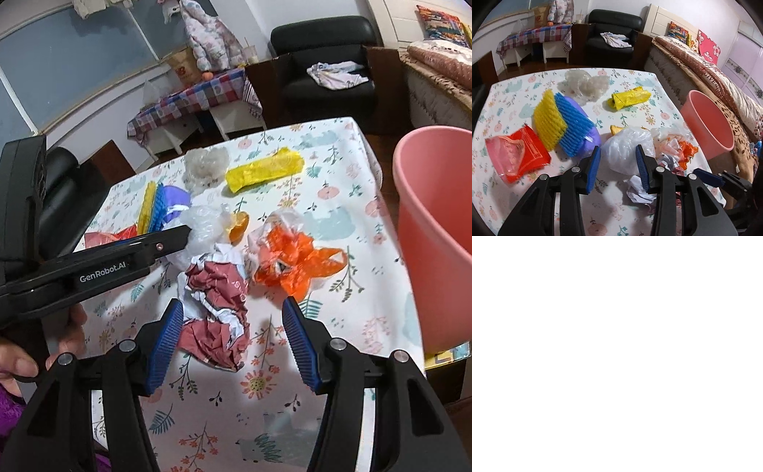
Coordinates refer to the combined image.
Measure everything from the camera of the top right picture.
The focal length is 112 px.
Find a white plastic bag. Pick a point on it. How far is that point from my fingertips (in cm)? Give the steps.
Where the fingertips would meet: pixel (617, 149), depth ~ 13.1 cm
White plastic bag: pixel (626, 145), depth ~ 11.7 cm
Forward = object depth - fingertip depth = 11.7 - 13.1 = -1.4 cm
Right of the fingertips ~ 1.0 cm
Down from the fingertips ~ -0.8 cm
Distance = sqrt(forward**2 + right**2 + down**2) = sqrt((-1.4)**2 + 1.0**2 + (-0.8)**2) = 1.9 cm
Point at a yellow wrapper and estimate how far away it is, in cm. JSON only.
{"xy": [630, 98], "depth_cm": 20.8}
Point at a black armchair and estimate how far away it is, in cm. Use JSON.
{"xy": [614, 32], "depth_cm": 119.3}
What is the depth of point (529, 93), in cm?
18.5
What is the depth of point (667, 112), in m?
0.24
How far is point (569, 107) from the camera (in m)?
0.14
